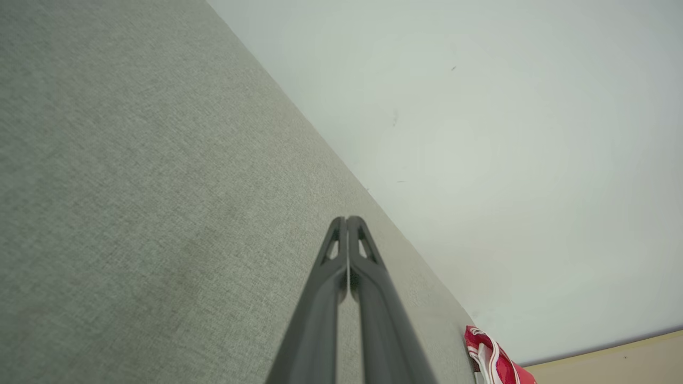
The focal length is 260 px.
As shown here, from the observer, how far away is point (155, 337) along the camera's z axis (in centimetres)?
11.5

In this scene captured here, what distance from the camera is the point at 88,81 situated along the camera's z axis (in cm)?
14.2

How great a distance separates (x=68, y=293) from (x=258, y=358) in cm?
9.6

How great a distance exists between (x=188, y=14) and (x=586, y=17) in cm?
63.0

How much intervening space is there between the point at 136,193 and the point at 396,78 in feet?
1.70

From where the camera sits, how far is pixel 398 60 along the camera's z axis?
0.52 m

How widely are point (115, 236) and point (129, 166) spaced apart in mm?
40

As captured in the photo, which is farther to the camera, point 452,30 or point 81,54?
point 452,30

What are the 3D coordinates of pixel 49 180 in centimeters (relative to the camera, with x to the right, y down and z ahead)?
(-13.0, -0.3, 10.9)

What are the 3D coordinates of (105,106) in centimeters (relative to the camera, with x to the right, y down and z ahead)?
(-13.5, -4.6, 14.3)

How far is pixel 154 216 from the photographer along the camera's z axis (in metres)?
0.14

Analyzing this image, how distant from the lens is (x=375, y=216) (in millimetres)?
376

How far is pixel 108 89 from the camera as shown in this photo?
149mm

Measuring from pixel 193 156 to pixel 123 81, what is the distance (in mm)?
63

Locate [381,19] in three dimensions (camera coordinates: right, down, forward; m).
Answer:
(0.079, -0.317, 0.486)

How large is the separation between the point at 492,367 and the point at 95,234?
529mm

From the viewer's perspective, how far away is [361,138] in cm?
62.6

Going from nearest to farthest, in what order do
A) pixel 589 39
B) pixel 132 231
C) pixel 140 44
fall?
pixel 132 231 → pixel 140 44 → pixel 589 39

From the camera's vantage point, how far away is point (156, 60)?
0.19 meters

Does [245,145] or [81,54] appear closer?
[81,54]

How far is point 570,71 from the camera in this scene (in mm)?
481

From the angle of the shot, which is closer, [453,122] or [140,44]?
[140,44]

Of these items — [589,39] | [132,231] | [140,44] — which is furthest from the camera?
[589,39]
